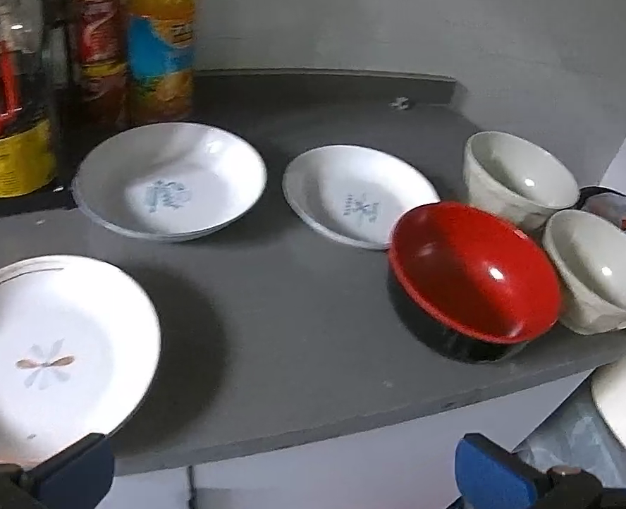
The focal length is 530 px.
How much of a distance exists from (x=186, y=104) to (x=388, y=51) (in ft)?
1.047

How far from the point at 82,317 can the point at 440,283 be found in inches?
12.87

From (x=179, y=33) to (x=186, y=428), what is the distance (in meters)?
0.427

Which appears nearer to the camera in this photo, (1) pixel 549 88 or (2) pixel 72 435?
(2) pixel 72 435

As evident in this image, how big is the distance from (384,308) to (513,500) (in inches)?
15.78

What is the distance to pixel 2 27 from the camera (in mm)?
401

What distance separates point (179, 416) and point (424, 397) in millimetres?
206

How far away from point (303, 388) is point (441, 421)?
0.166 meters

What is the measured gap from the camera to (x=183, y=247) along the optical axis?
510 mm

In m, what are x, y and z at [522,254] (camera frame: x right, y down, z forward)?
(0.201, -0.003, 0.481)

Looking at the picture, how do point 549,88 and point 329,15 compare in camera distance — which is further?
point 549,88

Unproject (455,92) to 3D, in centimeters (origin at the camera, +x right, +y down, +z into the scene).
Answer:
(23.9, -27.6, 84.0)

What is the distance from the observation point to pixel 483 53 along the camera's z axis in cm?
79.5

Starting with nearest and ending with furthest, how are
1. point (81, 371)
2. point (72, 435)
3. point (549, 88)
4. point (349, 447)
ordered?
point (72, 435)
point (81, 371)
point (349, 447)
point (549, 88)

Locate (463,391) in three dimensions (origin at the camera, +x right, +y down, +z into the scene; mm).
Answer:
(135, 119, 445)

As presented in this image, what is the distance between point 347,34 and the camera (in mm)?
713

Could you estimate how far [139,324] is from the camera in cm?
40.2

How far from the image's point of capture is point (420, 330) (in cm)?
42.5

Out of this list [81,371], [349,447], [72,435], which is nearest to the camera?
[72,435]

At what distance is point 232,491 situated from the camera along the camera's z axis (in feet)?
1.579

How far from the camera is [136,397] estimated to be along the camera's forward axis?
35.1 centimetres

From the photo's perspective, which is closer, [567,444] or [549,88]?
[567,444]

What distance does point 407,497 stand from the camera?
72.3cm
